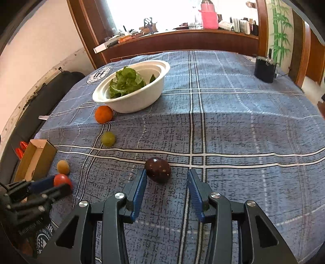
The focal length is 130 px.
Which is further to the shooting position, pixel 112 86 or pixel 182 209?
pixel 112 86

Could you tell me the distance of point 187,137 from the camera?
15.9cm

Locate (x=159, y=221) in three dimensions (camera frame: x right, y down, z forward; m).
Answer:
(-0.006, 0.081, 0.104)

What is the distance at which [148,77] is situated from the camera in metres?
0.22

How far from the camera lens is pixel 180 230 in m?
0.10

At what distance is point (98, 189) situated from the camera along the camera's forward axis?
13.6cm

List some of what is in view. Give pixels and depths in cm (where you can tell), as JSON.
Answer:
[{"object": "small black pot", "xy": [265, 69]}, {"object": "dark sofa", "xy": [46, 91]}, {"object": "dark purple fruit", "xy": [157, 169], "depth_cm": 12.1}, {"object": "green grape", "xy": [108, 138], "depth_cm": 17.0}, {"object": "blue checked tablecloth", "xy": [233, 126], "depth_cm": 15.0}]

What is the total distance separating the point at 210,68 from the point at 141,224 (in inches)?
13.55

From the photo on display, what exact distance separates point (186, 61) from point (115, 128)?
0.28 metres

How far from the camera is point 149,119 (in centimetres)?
18.2

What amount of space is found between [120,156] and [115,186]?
0.138 feet

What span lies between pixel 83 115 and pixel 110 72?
0.25m

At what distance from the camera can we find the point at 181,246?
8.4 centimetres

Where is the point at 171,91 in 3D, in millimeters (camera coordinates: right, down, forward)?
(12, -93, 231)

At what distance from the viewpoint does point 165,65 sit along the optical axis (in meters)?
0.20

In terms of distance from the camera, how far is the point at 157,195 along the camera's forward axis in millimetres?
122

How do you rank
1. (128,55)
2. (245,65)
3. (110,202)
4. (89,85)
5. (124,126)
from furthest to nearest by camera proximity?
(128,55)
(89,85)
(245,65)
(124,126)
(110,202)
